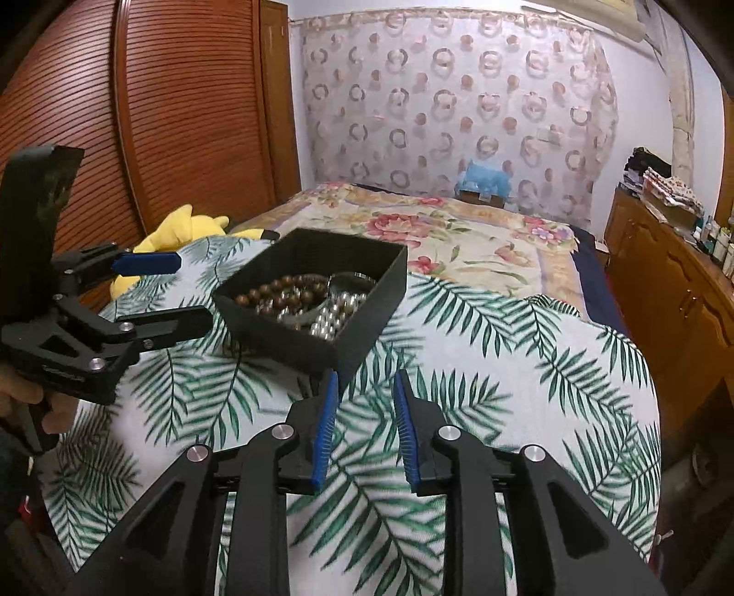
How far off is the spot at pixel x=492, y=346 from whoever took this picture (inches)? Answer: 8.9
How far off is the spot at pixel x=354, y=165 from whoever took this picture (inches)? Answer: 80.2
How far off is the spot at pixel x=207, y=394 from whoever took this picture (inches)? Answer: 8.0
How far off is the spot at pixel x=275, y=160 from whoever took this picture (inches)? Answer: 49.6
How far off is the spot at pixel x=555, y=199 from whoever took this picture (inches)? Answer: 59.6
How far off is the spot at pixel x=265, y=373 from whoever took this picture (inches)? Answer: 8.7
